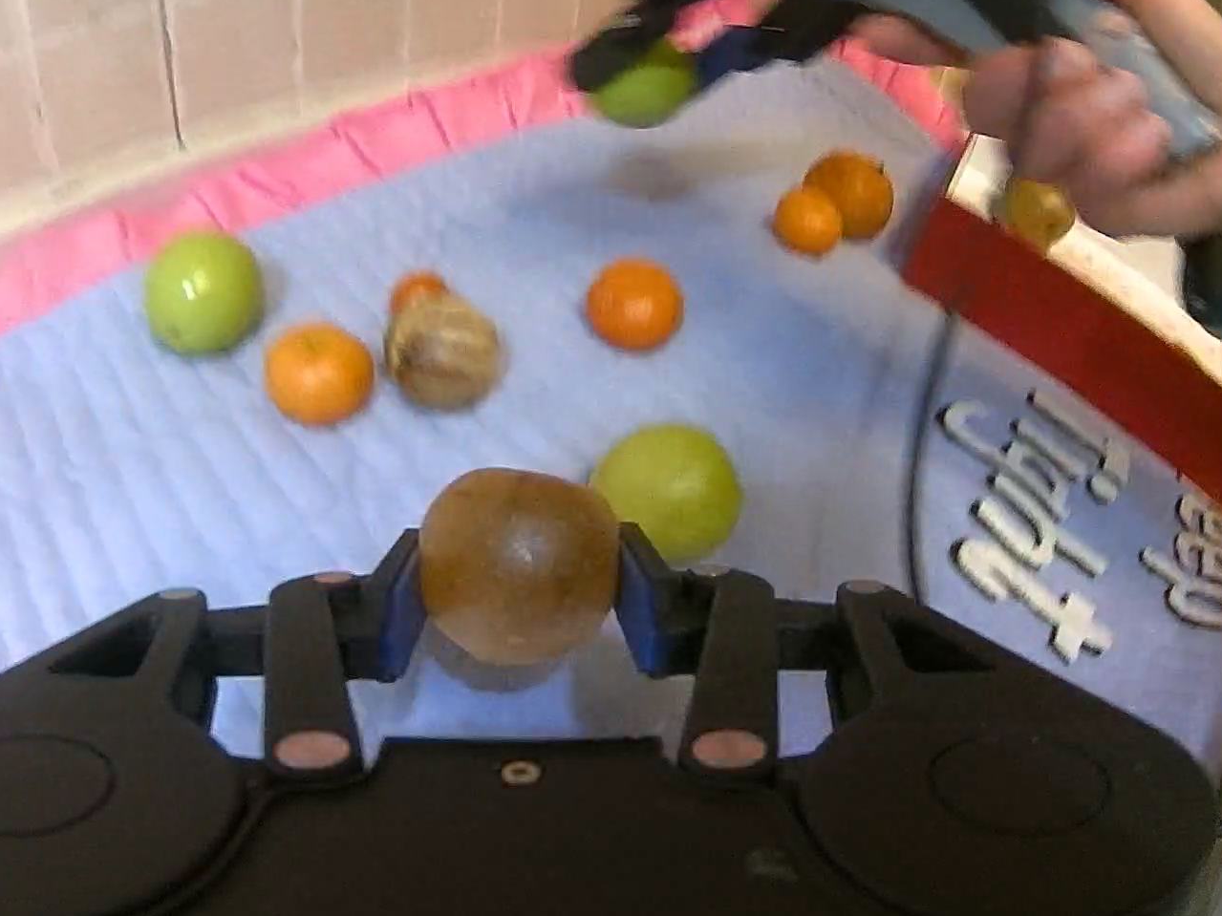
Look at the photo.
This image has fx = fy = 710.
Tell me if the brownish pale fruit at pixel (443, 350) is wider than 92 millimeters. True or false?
False.
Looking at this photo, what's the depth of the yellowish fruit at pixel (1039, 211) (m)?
0.395
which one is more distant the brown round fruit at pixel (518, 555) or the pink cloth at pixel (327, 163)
pink cloth
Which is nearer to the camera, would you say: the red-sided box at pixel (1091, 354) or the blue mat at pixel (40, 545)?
blue mat
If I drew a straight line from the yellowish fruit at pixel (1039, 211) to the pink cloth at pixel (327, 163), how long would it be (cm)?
47.9
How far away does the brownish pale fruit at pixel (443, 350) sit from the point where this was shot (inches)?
9.9
